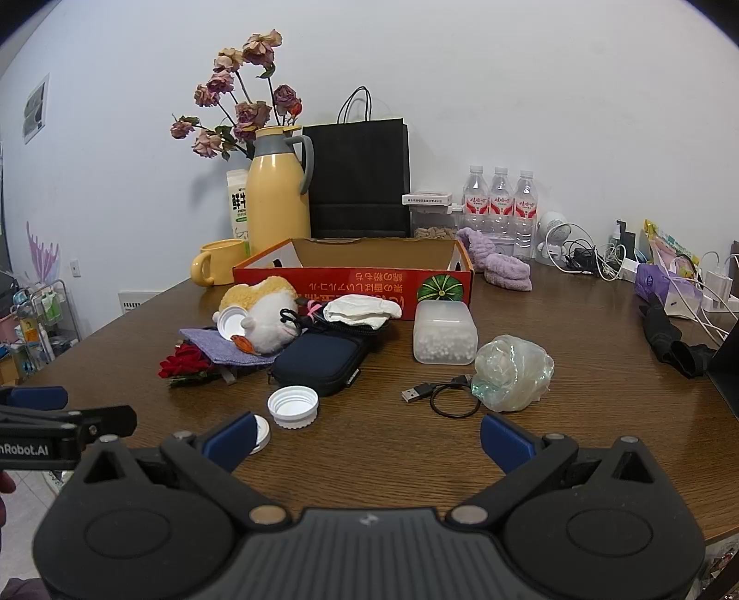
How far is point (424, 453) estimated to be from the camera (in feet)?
0.78

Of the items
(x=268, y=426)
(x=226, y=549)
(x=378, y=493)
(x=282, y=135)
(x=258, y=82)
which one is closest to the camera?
(x=226, y=549)

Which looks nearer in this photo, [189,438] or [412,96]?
[189,438]

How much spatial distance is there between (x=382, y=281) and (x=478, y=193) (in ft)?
1.63

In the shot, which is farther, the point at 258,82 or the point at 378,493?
the point at 258,82

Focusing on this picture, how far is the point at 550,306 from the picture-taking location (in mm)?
496

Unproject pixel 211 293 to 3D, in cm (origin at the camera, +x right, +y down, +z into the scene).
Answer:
(-29.7, -7.4, 59.2)

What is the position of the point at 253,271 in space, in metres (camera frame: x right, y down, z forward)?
(-0.161, -0.085, 0.449)

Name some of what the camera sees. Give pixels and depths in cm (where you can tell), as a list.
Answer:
- short USB cable (439, 395)
- crumpled clear bag (511, 372)
- red carton (356, 277): 43.0 cm

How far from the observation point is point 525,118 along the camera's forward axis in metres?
0.67

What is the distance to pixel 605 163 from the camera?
65.4cm

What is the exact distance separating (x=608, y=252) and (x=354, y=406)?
0.78m

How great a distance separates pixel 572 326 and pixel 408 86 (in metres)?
0.69

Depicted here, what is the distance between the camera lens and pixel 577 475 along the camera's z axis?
0.07 m

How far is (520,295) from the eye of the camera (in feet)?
1.78

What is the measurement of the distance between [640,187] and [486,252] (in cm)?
55.0

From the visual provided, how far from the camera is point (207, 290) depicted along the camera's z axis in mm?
608

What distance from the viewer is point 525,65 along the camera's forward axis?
596 millimetres
